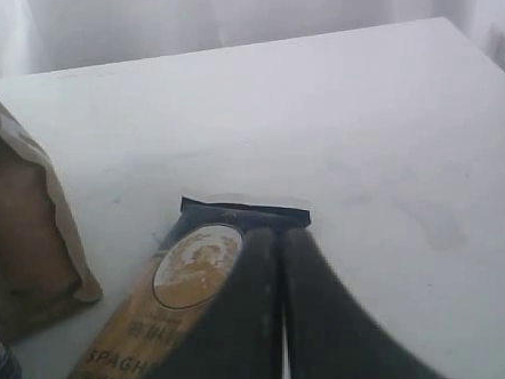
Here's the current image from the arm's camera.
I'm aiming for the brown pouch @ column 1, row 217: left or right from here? left
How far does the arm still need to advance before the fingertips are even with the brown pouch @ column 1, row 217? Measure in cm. 17.7
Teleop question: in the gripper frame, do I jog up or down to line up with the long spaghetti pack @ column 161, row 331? down
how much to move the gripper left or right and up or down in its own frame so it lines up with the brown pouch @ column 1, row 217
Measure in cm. left by 14.7 and down by 8.5
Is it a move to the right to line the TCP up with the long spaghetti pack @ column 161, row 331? No
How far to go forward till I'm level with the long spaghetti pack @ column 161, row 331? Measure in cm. 15.2
